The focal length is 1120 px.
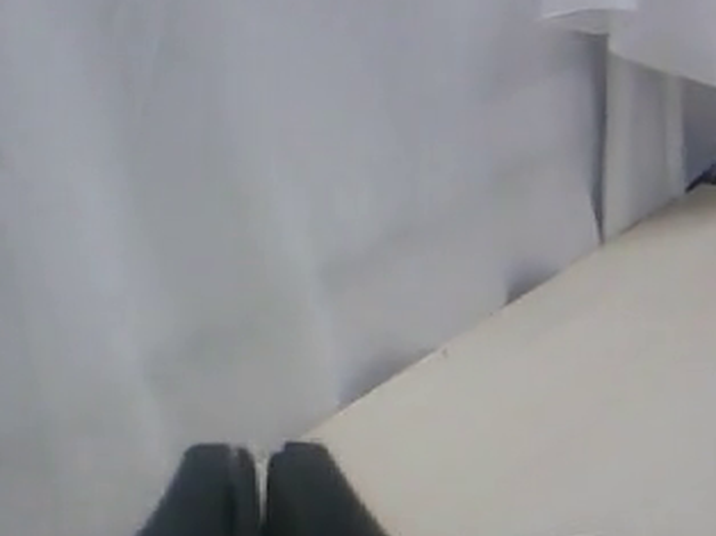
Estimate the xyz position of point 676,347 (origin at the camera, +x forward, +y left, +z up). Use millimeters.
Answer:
(955, -261, -66)

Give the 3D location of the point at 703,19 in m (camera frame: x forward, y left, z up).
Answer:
(1.102, -0.325, 0.235)

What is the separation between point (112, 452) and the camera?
781 millimetres

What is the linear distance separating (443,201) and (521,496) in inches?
11.76

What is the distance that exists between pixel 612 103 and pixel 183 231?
21.05 inches

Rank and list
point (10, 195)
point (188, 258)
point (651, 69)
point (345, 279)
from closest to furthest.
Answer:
point (10, 195), point (188, 258), point (345, 279), point (651, 69)

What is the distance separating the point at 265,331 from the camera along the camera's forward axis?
0.867 m

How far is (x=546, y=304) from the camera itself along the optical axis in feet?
3.508

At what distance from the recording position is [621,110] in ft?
3.785

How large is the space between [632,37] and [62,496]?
670 millimetres

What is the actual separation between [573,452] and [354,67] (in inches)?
13.30

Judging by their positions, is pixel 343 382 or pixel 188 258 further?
pixel 343 382

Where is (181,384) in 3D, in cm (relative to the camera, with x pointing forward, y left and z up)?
(81.5, 13.0, -8.6)

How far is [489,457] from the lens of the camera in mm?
844

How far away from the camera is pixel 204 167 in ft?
2.617

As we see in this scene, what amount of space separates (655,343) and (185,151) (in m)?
0.438

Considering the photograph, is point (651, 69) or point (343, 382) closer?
point (343, 382)

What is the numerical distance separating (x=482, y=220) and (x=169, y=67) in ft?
1.240

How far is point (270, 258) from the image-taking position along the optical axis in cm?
85.8

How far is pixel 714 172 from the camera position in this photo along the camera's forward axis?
139.4 cm

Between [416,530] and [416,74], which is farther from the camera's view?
[416,74]

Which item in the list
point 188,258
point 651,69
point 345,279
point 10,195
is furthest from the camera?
point 651,69

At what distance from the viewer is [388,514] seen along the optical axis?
0.795 metres
